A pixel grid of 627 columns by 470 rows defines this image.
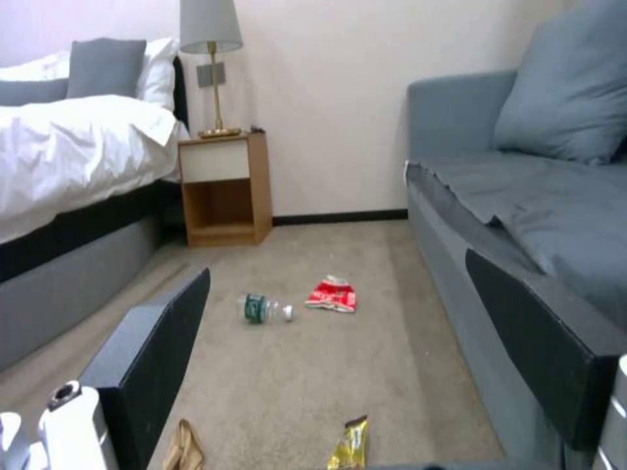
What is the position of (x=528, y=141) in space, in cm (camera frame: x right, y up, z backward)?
(80.8, 25.5, -120.0)

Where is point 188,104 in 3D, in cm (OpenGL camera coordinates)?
(-75.6, 57.5, -193.2)

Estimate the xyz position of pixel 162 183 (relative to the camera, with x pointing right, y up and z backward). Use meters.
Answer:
(-0.769, 0.182, -1.626)

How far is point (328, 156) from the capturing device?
1.886 m

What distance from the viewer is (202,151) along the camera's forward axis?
5.344 ft

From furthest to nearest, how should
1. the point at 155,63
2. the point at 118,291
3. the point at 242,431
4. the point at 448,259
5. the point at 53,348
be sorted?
the point at 155,63 > the point at 118,291 > the point at 53,348 > the point at 448,259 > the point at 242,431

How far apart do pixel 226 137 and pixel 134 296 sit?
699mm

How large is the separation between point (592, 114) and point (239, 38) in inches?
57.91

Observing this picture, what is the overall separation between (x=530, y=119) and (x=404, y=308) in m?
0.739

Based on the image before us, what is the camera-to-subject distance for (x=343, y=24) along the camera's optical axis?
1.744 m

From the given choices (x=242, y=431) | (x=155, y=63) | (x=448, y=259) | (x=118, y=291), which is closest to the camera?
(x=242, y=431)

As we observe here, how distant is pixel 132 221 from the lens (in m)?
1.424

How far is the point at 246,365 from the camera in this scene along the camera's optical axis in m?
0.821

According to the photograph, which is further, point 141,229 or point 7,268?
point 141,229

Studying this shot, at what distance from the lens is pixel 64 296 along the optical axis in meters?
1.051

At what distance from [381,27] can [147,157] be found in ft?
4.185

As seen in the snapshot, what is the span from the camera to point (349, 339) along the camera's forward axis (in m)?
0.887

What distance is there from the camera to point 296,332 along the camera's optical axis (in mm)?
942

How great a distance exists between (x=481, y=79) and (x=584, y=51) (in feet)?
1.729

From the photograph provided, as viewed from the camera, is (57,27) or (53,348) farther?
(57,27)

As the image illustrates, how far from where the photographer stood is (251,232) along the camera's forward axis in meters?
1.697

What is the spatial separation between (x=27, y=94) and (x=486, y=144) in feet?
7.615

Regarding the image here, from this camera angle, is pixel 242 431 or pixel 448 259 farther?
pixel 448 259
